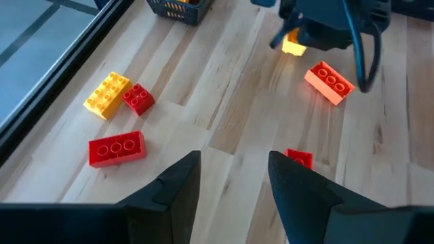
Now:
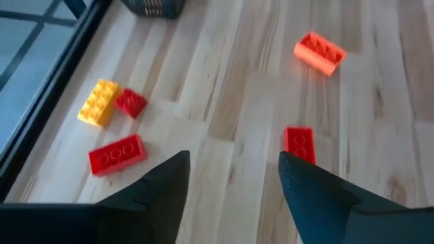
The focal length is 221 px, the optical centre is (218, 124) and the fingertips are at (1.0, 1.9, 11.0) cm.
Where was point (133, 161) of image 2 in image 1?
[132, 158]
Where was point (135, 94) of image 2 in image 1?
[144, 91]
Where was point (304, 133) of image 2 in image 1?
[304, 157]
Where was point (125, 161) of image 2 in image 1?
[124, 156]
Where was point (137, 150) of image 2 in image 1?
[137, 147]
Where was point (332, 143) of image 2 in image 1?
[330, 171]
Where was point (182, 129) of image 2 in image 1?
[186, 133]
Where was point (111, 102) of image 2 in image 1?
[119, 95]
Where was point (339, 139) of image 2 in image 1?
[336, 168]
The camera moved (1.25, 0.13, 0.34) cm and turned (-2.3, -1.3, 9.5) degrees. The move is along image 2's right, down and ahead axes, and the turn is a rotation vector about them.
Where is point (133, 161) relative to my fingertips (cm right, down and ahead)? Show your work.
Match in image 1: (132, 158)
Lens distortion: small
With the camera's turn undone = (132, 158) rotated by (2.3, 1.3, -9.5) degrees = (144, 162)
Disparity in x = 144 - 133 = 11 px
Pixels from centre = 144 - 218 = -74 px
Depth = (focal length * move right - pixels from centre * move ahead) / disparity = (221 * 1.25 - (-74) * 0.34) / 11 = (276.25 - (-25.16)) / 11 = 301.41 / 11 = 27.4 cm
Right of the camera: about -10.7 cm
Down from the camera: about 4.7 cm
From the fingertips = (right, down, depth) - fingertips = (-10.7, 4.7, 27.4) - (1.0, 1.9, 11.0) = (-11.7, 2.8, 16.4) cm
Between the fingers? no
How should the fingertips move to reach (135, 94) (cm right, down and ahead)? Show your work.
Match in image 1: (144, 91)
Lens distortion: small
With the camera's turn undone = (144, 91) rotated by (2.3, 1.3, -9.5) degrees = (144, 94)
Disparity in x = 144 - 135 = 9 px, too small to triangulate
Depth: about 30.5 cm
Right of the camera: about -11.6 cm
Down from the camera: about -4.1 cm
From the fingertips = (right, down, depth) - fingertips = (-11.6, -4.1, 30.5) - (1.0, 1.9, 11.0) = (-12.6, -6.0, 19.5) cm
Between the fingers? no
